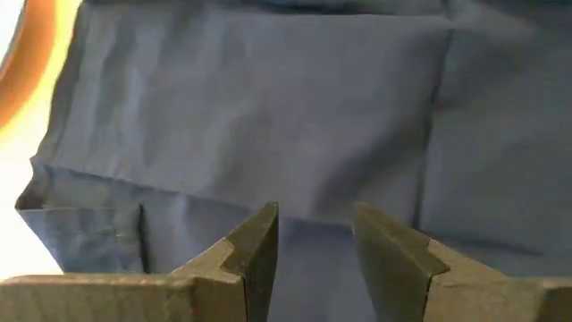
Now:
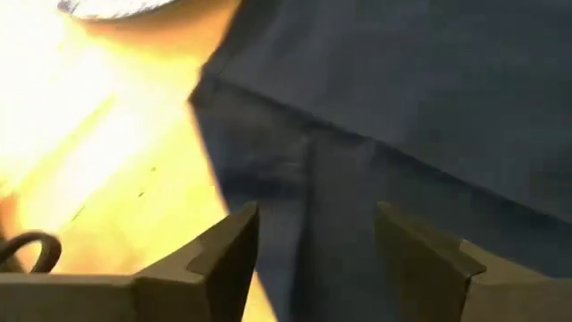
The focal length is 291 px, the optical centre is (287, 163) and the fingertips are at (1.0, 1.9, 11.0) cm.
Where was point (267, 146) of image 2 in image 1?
[97, 225]
